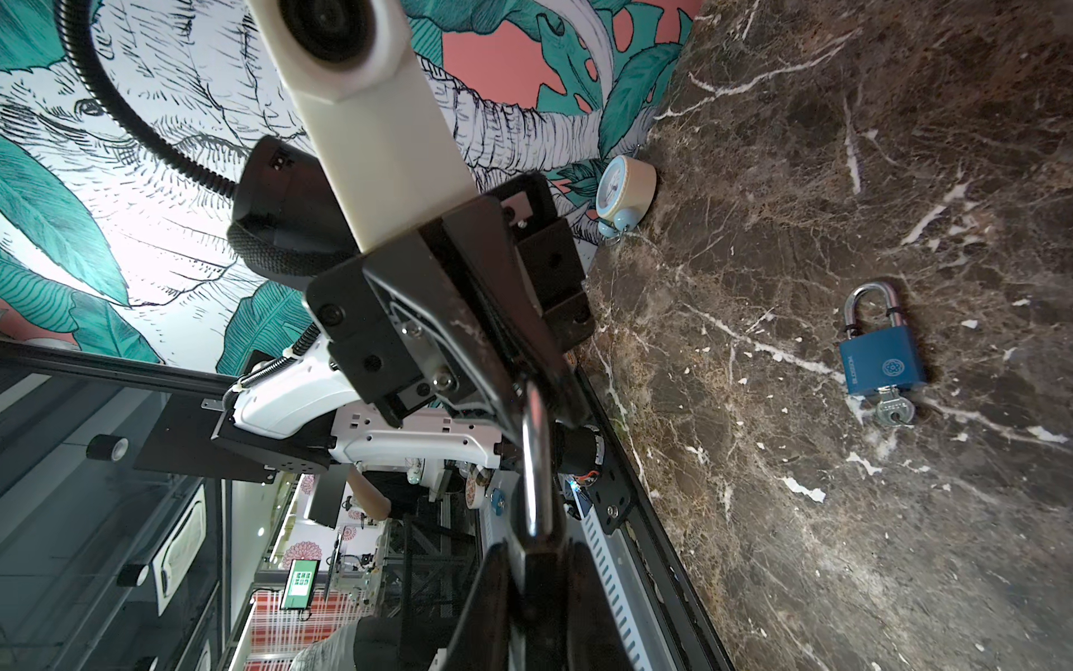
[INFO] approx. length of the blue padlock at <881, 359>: 72 mm
